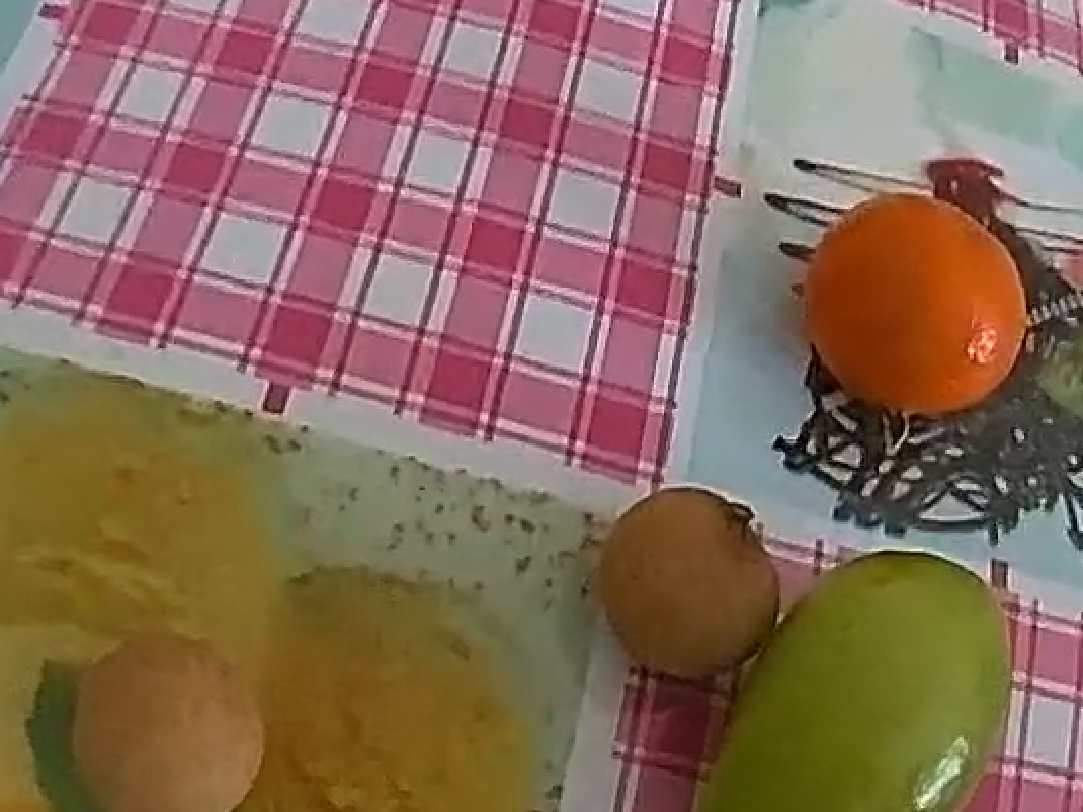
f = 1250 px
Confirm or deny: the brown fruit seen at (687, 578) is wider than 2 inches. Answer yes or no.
No.

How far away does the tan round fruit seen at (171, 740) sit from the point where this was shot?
Around 5.9 inches.

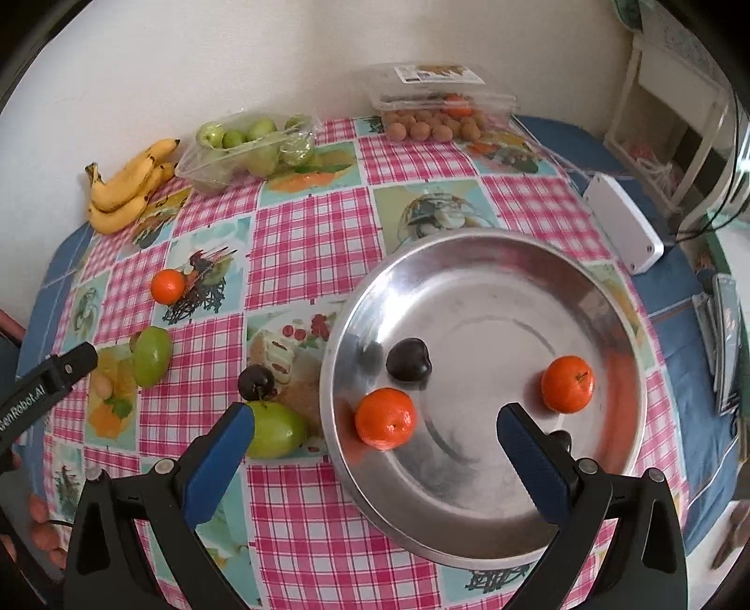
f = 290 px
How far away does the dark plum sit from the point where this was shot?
Around 7.0 inches.

